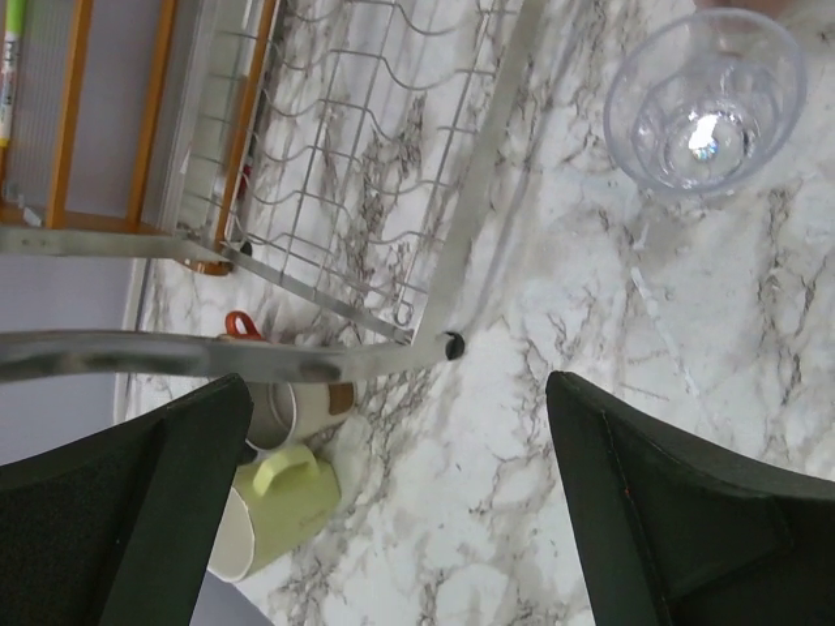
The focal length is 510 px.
State the lateral offset of the dish rack at (329, 137) with respect to the gripper tips. Reply in plain English.
Answer:
The lateral move that lines the hand up with the dish rack at (329, 137) is 3.0 inches left.
The yellow mug at (282, 501) within 30 inches of the fingers' ends? Return a boolean.
Answer:
true
if the hand moves 9.2 inches straight ahead, does it still fall short of the dish rack at (329, 137)
Return a boolean.
Answer:
true
